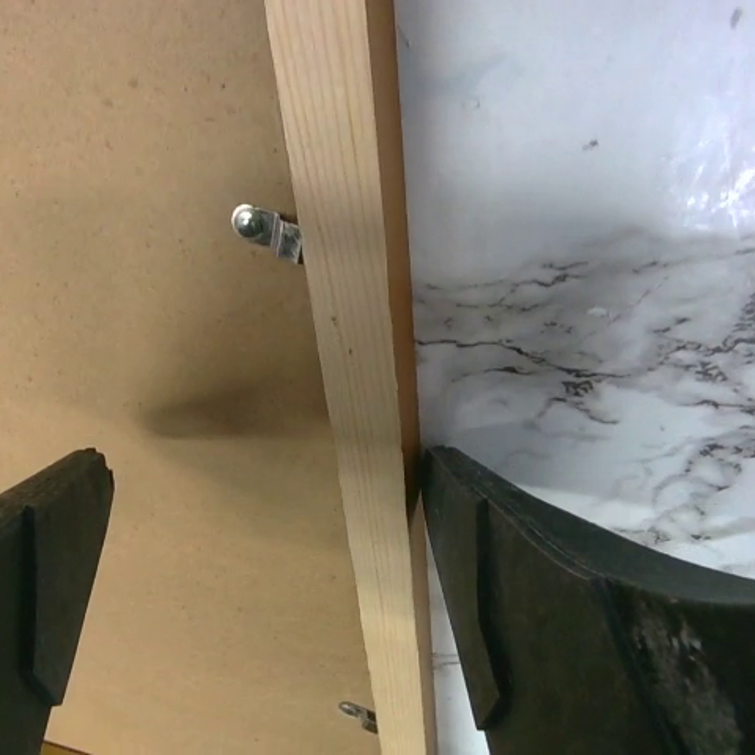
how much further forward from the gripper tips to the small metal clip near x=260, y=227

0.023m.

